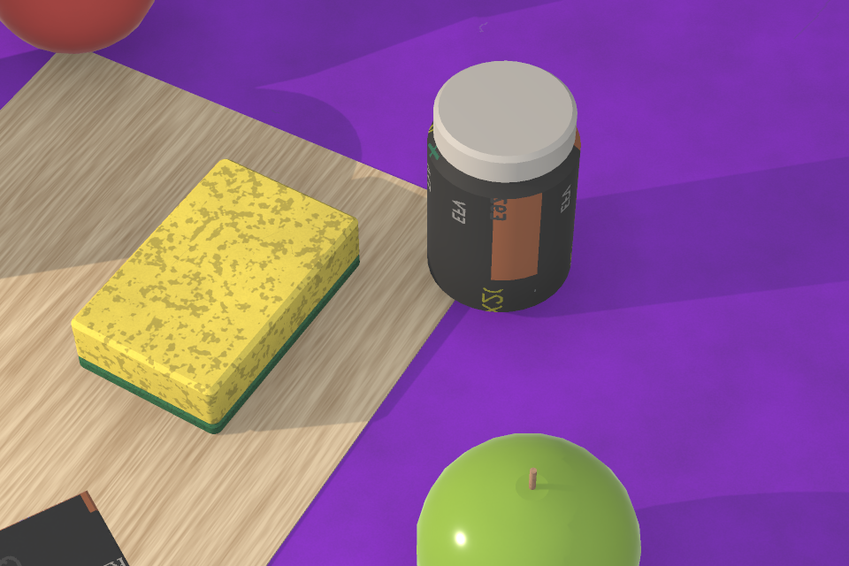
* **distance from the jar at (501, 186) to the sponge at (217, 294):** 12.8 centimetres
* **the sponge at (217, 294) depth:** 81.8 centimetres
* **the spot at pixel (501, 411) to the spot at pixel (202, 181) dist:** 16.6 centimetres
* **the spot at pixel (457, 444) depth (from camera):** 80.6 centimetres
* **farther item, the spot at pixel (402, 20) vs the jar at (501, 186):** the spot at pixel (402, 20)
* **the spot at pixel (713, 362) range from camera:** 83.3 centimetres
